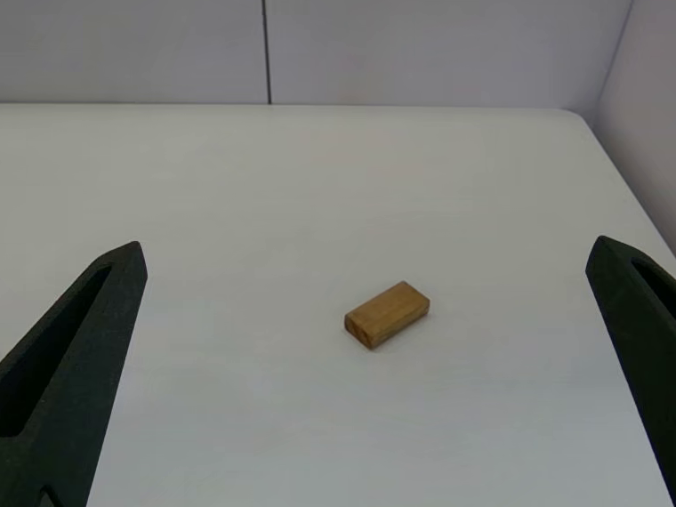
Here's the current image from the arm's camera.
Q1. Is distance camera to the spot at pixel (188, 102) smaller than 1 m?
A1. yep

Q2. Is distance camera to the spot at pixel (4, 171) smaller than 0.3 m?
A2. nope

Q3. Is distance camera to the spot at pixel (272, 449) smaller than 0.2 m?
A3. nope

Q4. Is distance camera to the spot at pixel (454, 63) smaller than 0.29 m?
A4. nope

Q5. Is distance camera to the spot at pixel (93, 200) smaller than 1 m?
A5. yep

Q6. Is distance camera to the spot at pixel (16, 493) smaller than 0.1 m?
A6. yep

